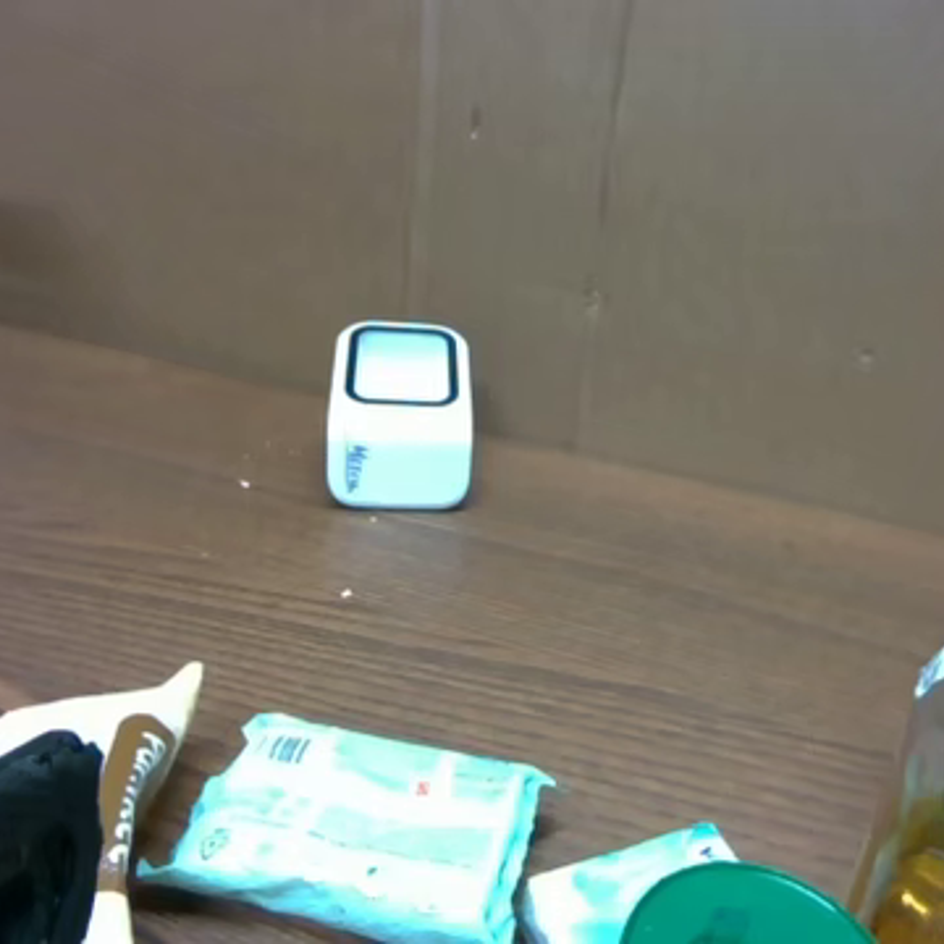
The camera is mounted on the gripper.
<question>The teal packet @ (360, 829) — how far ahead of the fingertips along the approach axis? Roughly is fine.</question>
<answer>Close to 0.14 m.</answer>
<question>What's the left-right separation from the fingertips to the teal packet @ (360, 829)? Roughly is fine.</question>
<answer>Around 0.06 m left.</answer>
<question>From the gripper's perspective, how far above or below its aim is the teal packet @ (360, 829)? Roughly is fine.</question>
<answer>0.16 m down relative to the gripper axis.</answer>
